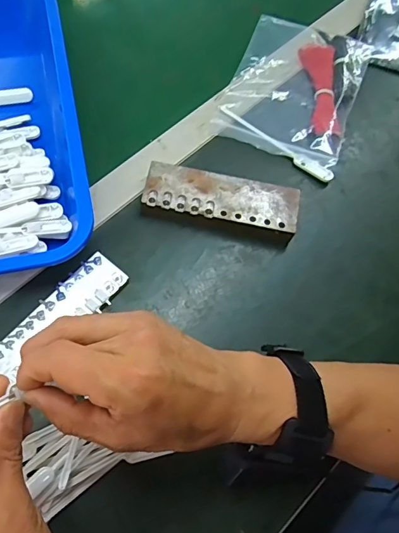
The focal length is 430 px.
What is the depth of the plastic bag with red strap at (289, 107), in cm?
49.3
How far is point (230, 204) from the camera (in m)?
0.415
